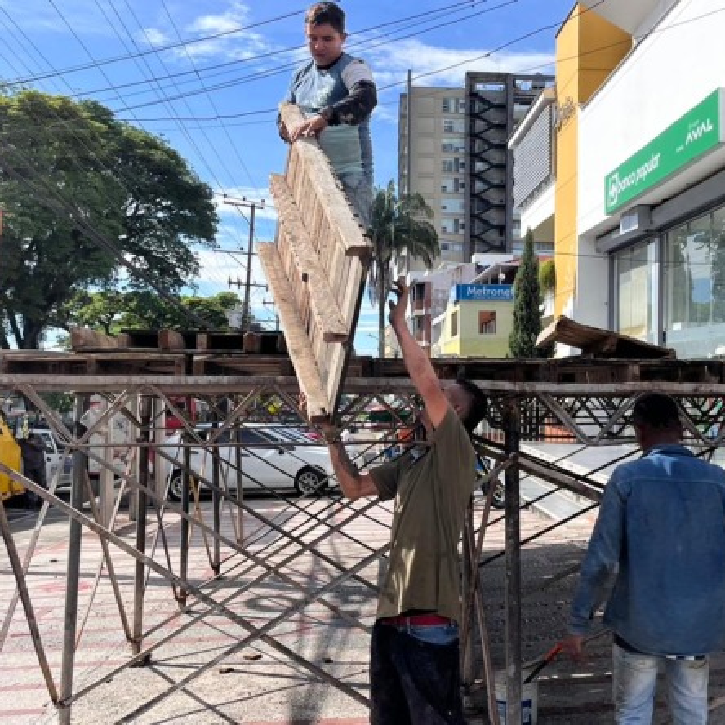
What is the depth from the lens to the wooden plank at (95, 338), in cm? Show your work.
Edges: (70, 343), (118, 340)
Physical span across the view ≈ 27.8 cm
Span in pixels = √((118 - 70)² + (343 - 340)²) = 48 px
Focal length ≈ 800 px
Depth = focal length · physical span / span in pixels = 800 · 27.8 / 48 = 463.3 cm
